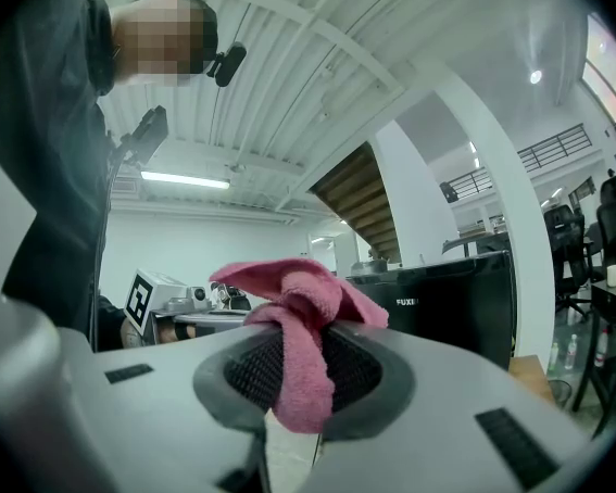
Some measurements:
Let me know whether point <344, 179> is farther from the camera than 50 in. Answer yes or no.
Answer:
Yes
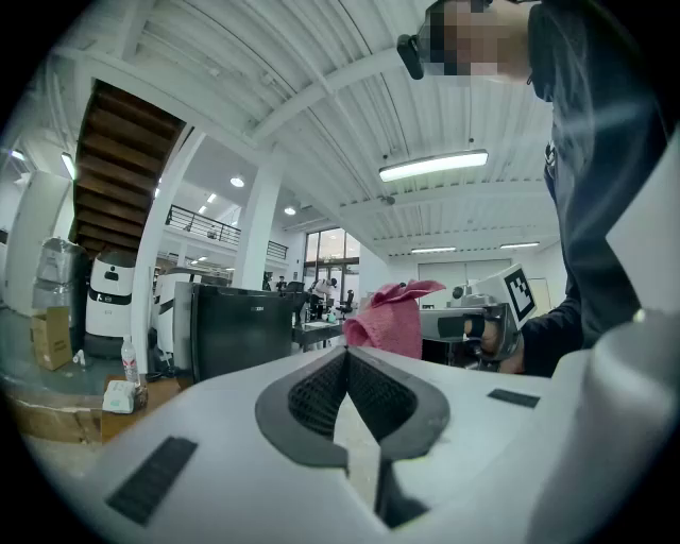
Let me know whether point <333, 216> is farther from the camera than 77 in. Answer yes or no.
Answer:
Yes
